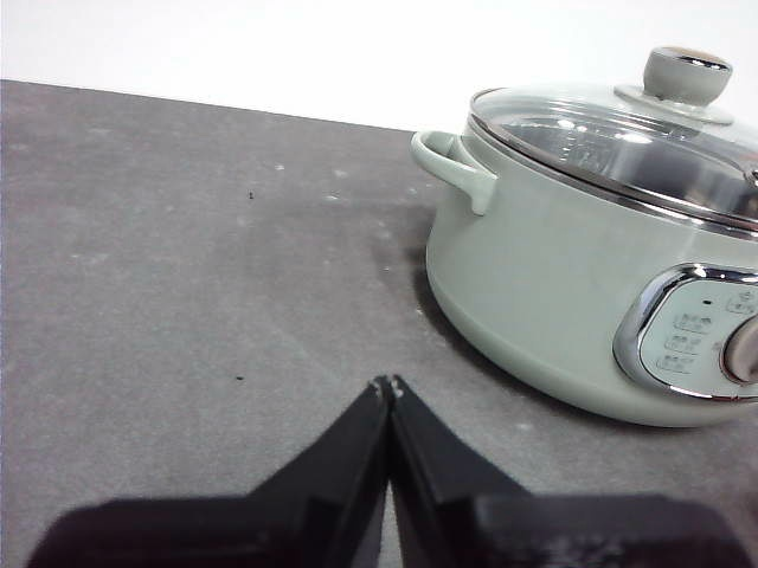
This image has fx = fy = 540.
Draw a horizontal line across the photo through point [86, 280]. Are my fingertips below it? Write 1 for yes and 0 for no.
1
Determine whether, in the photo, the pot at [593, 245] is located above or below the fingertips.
above
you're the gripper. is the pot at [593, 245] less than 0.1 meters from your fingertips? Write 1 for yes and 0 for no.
0
